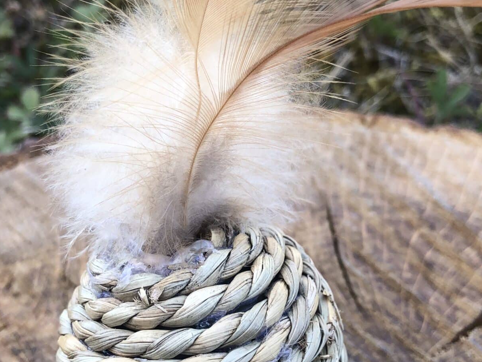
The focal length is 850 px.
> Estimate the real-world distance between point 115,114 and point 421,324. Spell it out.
three inches
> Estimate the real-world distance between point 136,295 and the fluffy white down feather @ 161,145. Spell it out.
one inch
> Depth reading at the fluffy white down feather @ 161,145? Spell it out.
six inches
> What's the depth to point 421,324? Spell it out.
seven inches
